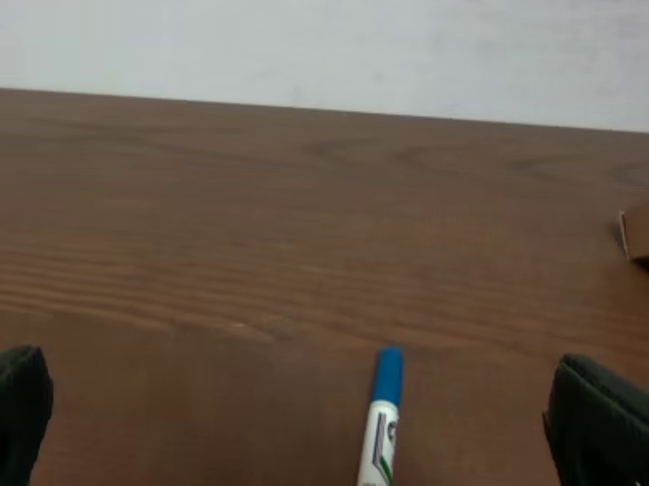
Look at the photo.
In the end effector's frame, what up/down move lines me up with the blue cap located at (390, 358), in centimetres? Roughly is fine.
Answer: Down: 15 centimetres
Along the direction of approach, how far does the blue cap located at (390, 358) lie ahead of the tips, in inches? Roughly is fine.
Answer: 6 inches
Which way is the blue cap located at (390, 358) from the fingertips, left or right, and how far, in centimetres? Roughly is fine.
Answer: Right: 5 centimetres
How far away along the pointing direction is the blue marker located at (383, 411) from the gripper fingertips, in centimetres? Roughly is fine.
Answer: 12 centimetres
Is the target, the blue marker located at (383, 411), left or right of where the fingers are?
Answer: Right
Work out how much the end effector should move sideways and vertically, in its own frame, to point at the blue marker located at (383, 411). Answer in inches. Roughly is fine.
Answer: Right: 2 inches; down: 6 inches
